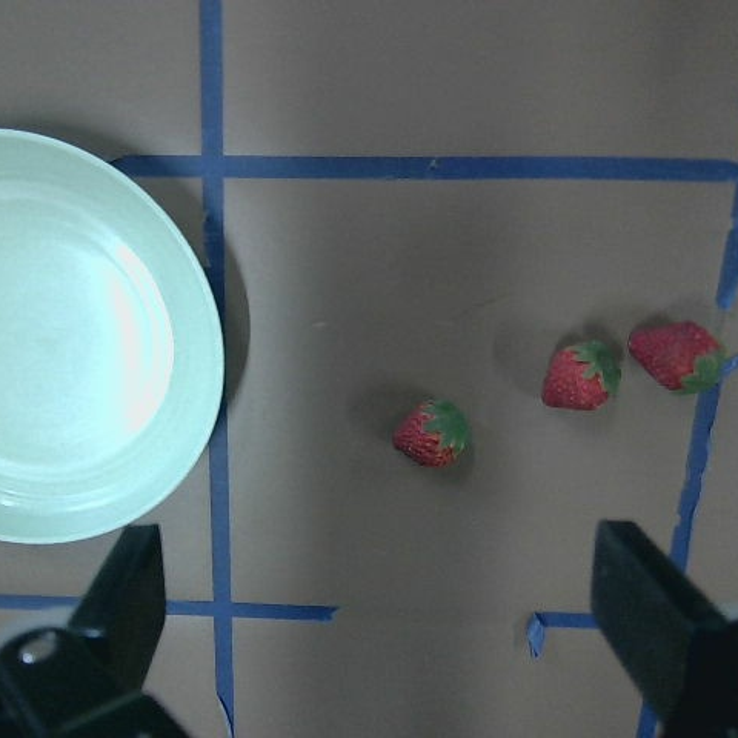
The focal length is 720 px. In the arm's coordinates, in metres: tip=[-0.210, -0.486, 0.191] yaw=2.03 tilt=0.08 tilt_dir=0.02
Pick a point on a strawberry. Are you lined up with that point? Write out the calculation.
Strawberry: pixel (432, 434)
Spot straight below the gripper: (370, 337)
Error right in the picture ≈ 0.028 m
Error up in the picture ≈ -0.040 m
Picture right, in the arm's axes = (cos(yaw), sin(yaw)) = (cos(2.03), sin(2.03)) = (-0.443, 0.896)
Picture up, in the arm's axes = (-sin(yaw), cos(yaw)) = (-0.896, -0.443)
Move = error right × picture right + error up × picture up = 0.028 × (-0.443, 0.896) + (-0.040) × (-0.896, -0.443) = (0.023, 0.043) m
New position = tip + move = (-0.210, -0.486) + (0.023, 0.043) = (-0.187, -0.443) m
Length of the move = √(0.023² + 0.043²) = 0.049 m
Lined up (within 0.02 m)? 0.049 ≥ 0.02, so no
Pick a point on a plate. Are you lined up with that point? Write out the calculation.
Plate: pixel (23, 342)
Spot straight below the gripper: (370, 337)
Error right in the picture ≈ -0.167 m
Error up in the picture ≈ 0.000 m
Picture right, in the arm's axes = (cos(yaw), sin(yaw)) = (cos(2.03), sin(2.03)) = (-0.443, 0.896)
Picture up, in the arm's axes = (-sin(yaw), cos(yaw)) = (-0.896, -0.443)
Move = error right × picture right + error up × picture up = -0.167 × (-0.443, 0.896) + 0.000 × (-0.896, -0.443) = (0.074, -0.150) m
New position = tip + move = (-0.210, -0.486) + (0.074, -0.150) = (-0.136, -0.636) m
Length of the move = √(0.074² + (-0.150)²) = 0.167 m
Lined up (within 0.02 m)? 0.167 ≥ 0.02, so no
